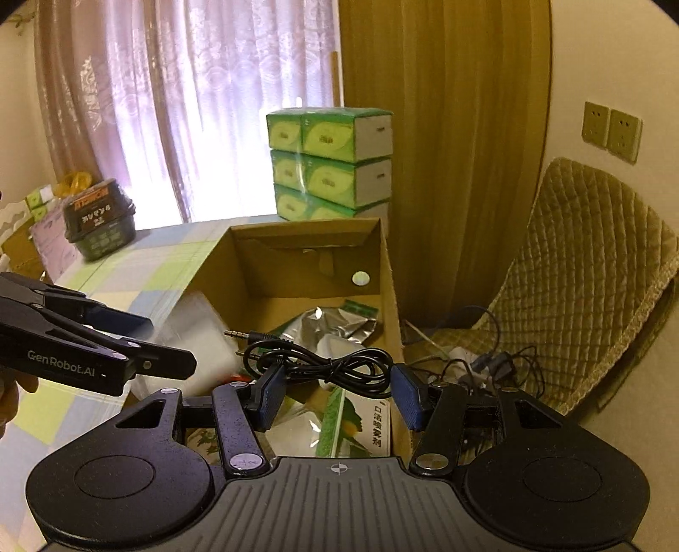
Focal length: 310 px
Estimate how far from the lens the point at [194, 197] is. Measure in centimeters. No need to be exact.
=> It's roughly 155 centimeters from the lens.
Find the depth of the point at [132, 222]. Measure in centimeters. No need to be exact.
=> The point at [132, 222] sits about 70 centimeters away.
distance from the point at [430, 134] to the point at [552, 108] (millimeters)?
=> Around 337 millimeters, point to point.
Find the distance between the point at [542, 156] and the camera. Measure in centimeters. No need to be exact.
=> The depth is 63 centimeters.
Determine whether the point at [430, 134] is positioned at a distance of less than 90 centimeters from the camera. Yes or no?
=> Yes
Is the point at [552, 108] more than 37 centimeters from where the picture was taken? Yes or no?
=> Yes
